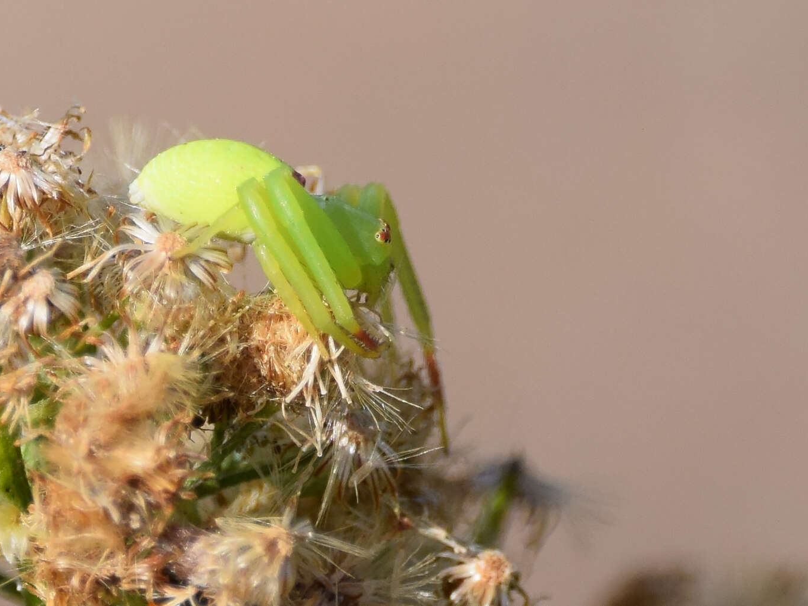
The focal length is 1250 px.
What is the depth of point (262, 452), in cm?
3.7
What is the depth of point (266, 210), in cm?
4.1
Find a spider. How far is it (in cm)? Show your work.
Pixel: (295, 236)
Endpoints: (161, 152), (434, 345)
Span in the image = sqrt((434 - 161)^2 + (345 - 152)^2) = 334 px
Actual span ≈ 1.1 cm
Distance = focal length * actual span / span in the image = 1250 * 1.1 / 334 = 4.1 cm
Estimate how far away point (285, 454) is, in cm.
3.7
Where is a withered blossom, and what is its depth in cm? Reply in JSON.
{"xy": [160, 258], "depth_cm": 3.5}
